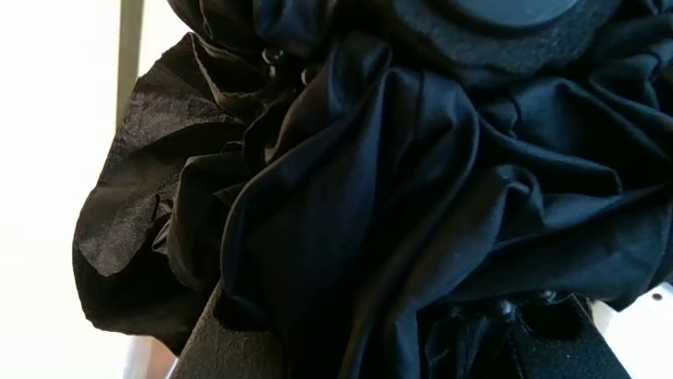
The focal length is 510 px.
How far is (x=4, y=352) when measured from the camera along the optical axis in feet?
1.652

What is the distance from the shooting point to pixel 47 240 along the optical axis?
1.218 feet

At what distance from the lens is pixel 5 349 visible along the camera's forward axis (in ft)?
1.642

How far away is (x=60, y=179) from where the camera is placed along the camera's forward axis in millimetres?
325

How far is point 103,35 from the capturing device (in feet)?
0.842
